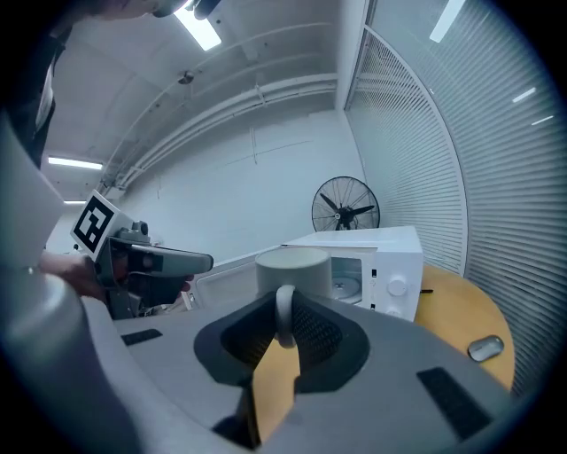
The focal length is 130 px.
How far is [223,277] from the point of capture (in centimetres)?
37.3

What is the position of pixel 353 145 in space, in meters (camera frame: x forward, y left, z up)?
(1.394, -0.857, 0.984)

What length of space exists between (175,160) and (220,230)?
195.8cm

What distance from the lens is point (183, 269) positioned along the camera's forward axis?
136 mm

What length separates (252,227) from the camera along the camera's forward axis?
6.290 ft

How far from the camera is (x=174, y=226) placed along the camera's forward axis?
226.7 centimetres

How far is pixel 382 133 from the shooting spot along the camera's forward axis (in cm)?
82.6

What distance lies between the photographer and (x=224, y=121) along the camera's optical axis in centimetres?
161.1

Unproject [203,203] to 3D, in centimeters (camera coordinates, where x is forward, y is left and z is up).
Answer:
(208.7, 139.1, 38.6)

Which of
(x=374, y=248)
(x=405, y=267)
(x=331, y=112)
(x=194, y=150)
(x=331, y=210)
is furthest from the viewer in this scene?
(x=194, y=150)

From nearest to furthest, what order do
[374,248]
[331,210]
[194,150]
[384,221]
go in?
[374,248] → [384,221] → [331,210] → [194,150]

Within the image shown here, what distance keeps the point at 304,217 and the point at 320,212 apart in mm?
292

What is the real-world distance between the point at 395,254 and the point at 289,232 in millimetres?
1599

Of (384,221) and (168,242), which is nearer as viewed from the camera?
(384,221)

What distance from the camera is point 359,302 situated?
1.164 ft

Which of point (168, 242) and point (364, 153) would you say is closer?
point (364, 153)

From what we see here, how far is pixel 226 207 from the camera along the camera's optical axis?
1.993 metres

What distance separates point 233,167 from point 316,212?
57.87 inches

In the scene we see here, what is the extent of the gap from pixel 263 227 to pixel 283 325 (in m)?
1.814

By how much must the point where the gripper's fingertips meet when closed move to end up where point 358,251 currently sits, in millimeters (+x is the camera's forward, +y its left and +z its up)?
(202, -193, -11)

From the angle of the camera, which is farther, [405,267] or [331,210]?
[331,210]

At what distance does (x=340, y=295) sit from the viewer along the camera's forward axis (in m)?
0.434

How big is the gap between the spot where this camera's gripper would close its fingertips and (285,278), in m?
0.012

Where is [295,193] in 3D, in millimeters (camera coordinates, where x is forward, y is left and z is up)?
(1769, -152, 433)

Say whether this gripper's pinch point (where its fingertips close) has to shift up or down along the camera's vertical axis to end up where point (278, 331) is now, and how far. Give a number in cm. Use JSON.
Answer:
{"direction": "down", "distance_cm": 3.5}

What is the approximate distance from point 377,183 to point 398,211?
1.302 ft

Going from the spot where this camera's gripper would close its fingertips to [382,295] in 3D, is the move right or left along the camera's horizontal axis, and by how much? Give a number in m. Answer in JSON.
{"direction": "right", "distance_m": 0.233}
